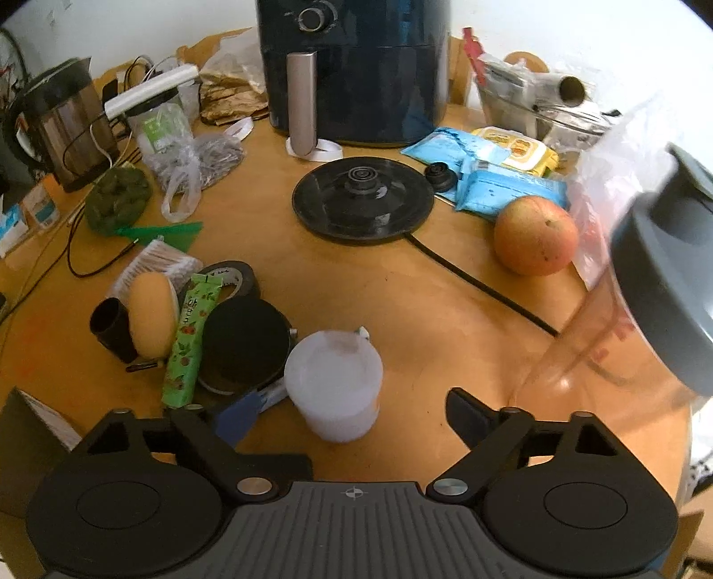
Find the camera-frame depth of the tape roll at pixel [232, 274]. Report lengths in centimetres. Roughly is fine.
28
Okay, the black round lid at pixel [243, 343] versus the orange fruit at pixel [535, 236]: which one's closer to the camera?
black round lid
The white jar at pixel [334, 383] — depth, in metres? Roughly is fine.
0.17
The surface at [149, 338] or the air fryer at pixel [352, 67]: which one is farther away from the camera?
air fryer at pixel [352, 67]
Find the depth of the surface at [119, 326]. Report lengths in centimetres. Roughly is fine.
23
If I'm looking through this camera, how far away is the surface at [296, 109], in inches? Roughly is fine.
13
